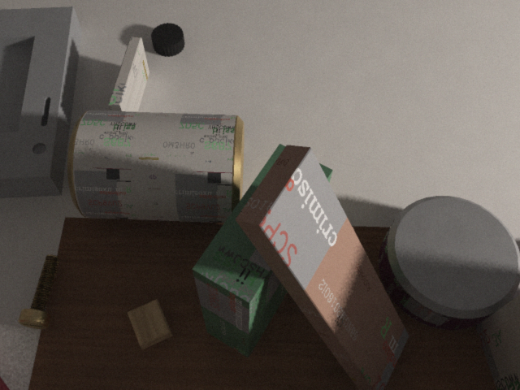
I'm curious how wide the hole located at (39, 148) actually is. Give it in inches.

0.4

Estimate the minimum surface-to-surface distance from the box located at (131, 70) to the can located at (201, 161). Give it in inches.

0.4

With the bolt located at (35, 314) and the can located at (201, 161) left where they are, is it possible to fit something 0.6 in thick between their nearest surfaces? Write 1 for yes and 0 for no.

1

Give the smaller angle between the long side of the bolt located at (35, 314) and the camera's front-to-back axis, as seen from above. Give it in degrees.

3

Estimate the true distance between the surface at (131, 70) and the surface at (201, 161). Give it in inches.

4.7

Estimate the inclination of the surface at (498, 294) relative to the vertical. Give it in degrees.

89

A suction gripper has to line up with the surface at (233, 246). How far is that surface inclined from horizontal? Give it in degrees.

0

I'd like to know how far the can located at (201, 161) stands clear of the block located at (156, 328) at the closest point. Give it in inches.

2.1

